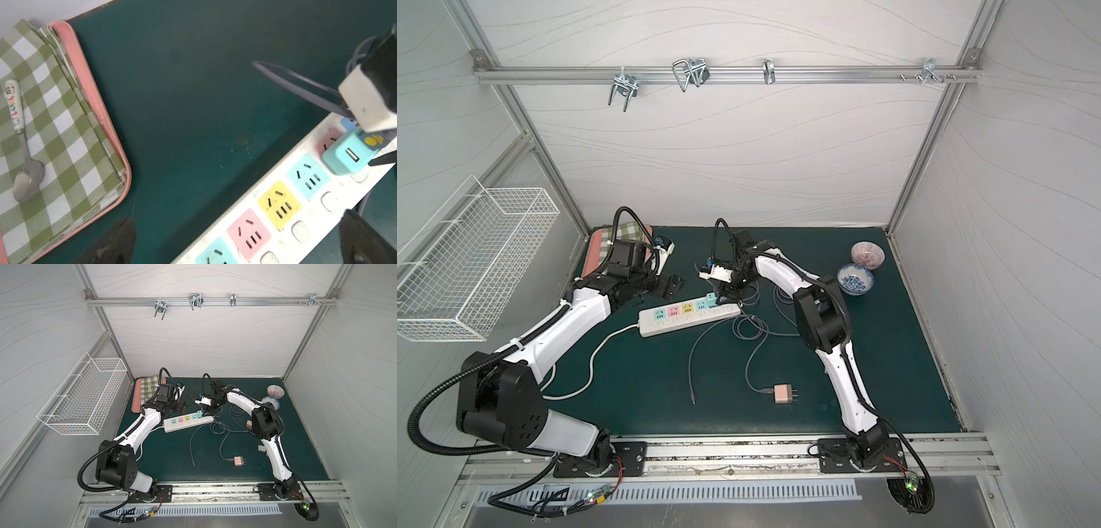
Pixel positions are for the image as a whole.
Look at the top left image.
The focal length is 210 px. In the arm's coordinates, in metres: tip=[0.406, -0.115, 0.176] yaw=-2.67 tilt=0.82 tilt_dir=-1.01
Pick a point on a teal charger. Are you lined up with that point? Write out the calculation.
Teal charger: pixel (346, 156)
Going straight down, the gripper lands at: (242, 206)
Gap right in the picture ≈ 0.095 m
Gap up in the picture ≈ 0.040 m
Picture right, in the arm's axes = (cos(yaw), sin(yaw)) = (cos(-2.67), sin(-2.67)) = (-0.891, -0.454)
Picture up, in the arm's axes = (-sin(yaw), cos(yaw)) = (0.454, -0.891)
Move = gap right × picture right + gap up × picture up = 0.095 × (-0.891, -0.454) + 0.040 × (0.454, -0.891) = (-0.066, -0.079) m
Goal = tip + move = (0.406, -0.115) + (-0.066, -0.079) = (0.340, -0.194) m
Length of the move = √((-0.066)² + (-0.079)²) = 0.103 m
Lined up (within 0.02 m)? 0.103 ≥ 0.02, so no
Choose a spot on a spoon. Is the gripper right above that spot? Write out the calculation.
Spoon: pixel (15, 107)
Going straight down, the gripper lands at: (242, 206)
Gap right in the picture ≈ -0.329 m
Gap up in the picture ≈ 0.125 m
Picture right, in the arm's axes = (cos(yaw), sin(yaw)) = (cos(-2.67), sin(-2.67)) = (-0.891, -0.454)
Picture up, in the arm's axes = (-sin(yaw), cos(yaw)) = (0.454, -0.891)
Move = gap right × picture right + gap up × picture up = -0.329 × (-0.891, -0.454) + 0.125 × (0.454, -0.891) = (0.350, 0.038) m
Goal = tip + move = (0.406, -0.115) + (0.350, 0.038) = (0.756, -0.077) m
Length of the move = √(0.350² + 0.038²) = 0.352 m
Lined up (within 0.02 m)? 0.352 ≥ 0.02, so no
